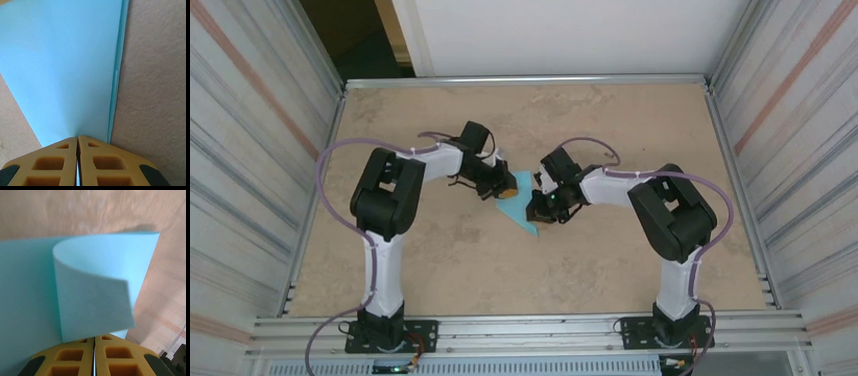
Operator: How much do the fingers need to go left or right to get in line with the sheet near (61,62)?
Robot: 9 mm left
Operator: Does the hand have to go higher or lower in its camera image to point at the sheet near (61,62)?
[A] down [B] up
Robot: B
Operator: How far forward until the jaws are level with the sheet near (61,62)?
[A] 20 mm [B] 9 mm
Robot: B
